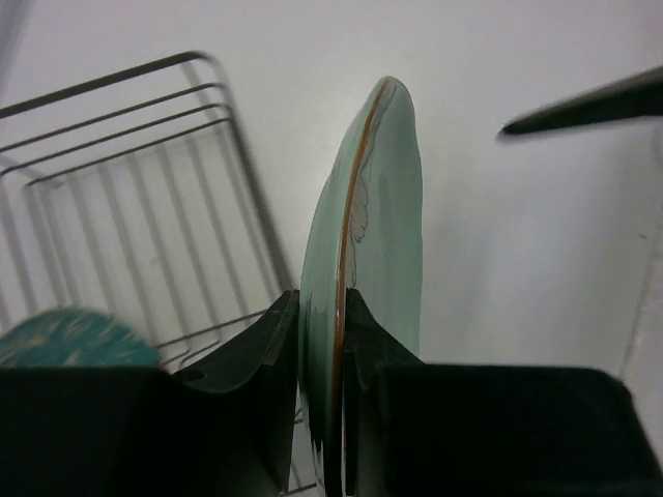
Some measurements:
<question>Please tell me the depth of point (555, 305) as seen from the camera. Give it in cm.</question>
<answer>40.5 cm</answer>
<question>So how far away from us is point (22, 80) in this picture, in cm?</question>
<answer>41.1 cm</answer>
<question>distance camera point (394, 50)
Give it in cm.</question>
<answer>41.6 cm</answer>
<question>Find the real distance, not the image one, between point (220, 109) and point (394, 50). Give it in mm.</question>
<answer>189 mm</answer>
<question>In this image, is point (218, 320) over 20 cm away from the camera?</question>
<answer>yep</answer>
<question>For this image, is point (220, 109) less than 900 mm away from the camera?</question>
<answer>yep</answer>
